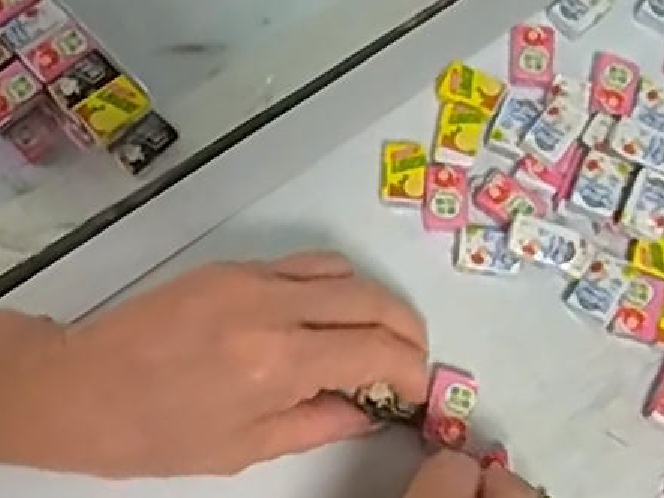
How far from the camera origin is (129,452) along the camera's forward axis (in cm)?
27.5

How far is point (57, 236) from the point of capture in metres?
0.364

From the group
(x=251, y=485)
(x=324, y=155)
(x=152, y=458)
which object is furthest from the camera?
(x=324, y=155)

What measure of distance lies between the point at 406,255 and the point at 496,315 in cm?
4.2

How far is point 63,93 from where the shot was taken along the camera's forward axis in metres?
0.351

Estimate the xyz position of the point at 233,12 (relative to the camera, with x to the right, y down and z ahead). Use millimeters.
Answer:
(-43, -103, 400)

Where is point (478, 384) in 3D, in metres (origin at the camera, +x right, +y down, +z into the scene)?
(0.056, 0.051, 0.350)

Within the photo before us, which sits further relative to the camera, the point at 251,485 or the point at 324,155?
the point at 324,155

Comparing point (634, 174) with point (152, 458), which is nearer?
point (152, 458)

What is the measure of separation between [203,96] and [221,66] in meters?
0.016

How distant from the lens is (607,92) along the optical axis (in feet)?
1.259

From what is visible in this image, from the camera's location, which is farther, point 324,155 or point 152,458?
point 324,155

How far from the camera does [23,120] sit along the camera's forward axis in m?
0.364

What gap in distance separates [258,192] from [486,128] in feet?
0.316

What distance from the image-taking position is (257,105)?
386 millimetres

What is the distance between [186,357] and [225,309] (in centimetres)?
1.9

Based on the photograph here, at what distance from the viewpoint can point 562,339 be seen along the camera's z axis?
35.6 centimetres

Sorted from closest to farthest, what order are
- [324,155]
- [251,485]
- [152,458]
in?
[152,458] < [251,485] < [324,155]

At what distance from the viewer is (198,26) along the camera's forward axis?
397 mm

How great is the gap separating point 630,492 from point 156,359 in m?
0.184

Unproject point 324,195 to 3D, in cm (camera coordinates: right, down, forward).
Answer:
(-0.3, -2.2, 37.2)

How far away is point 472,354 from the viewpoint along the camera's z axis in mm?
354

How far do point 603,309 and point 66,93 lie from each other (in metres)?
0.220
